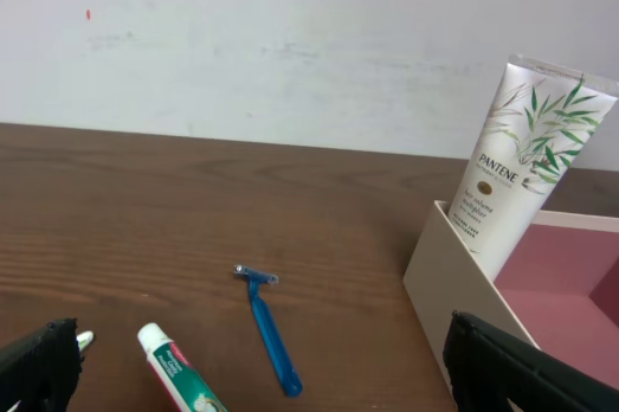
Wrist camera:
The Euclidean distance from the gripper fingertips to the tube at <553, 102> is twenty-five centimetres.
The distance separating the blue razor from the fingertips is twenty-six centimetres.
